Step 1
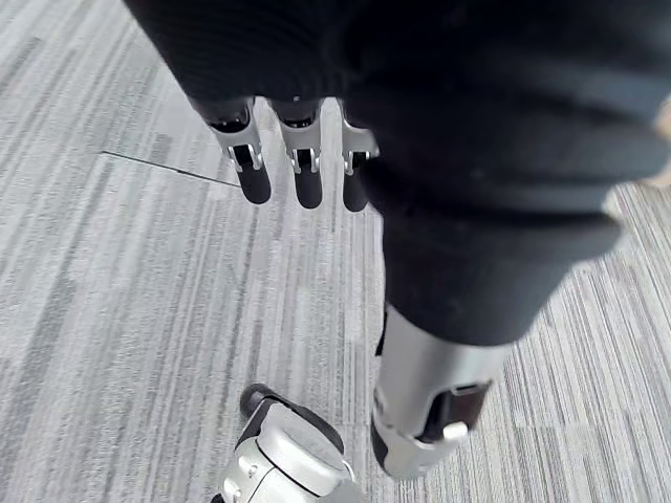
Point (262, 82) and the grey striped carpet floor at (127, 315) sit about 590 mm from each other.
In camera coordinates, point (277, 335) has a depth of 600 mm.
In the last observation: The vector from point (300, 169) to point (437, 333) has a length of 112 mm.
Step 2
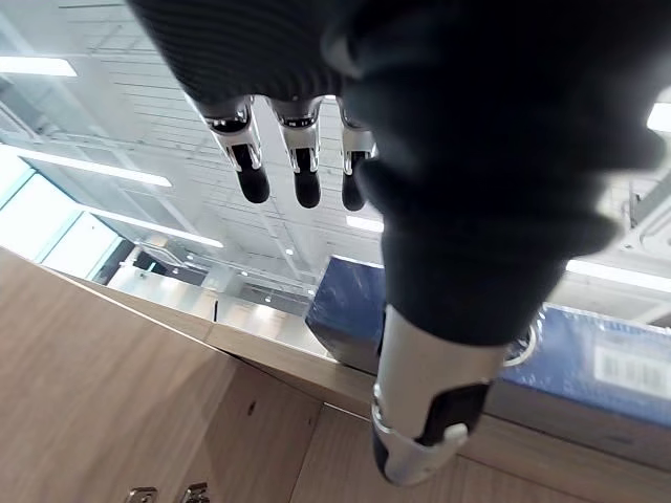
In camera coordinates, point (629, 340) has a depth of 152 mm.
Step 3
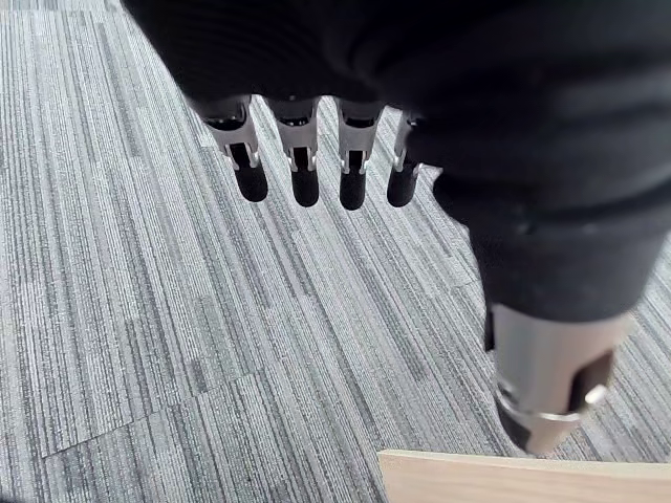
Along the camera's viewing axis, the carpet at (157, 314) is 488 mm out.
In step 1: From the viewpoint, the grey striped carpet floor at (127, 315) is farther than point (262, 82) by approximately 464 mm.
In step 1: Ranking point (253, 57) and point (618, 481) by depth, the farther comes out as point (618, 481).
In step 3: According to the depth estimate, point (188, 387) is 456 mm from the camera.
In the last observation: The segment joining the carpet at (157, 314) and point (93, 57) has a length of 612 mm.
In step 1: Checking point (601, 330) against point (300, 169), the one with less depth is point (300, 169).
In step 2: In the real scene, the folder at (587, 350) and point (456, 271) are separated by 145 mm, point to point.
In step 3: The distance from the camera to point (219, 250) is 566 mm.
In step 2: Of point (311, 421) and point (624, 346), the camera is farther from point (311, 421).
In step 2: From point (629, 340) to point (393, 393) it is 141 mm.
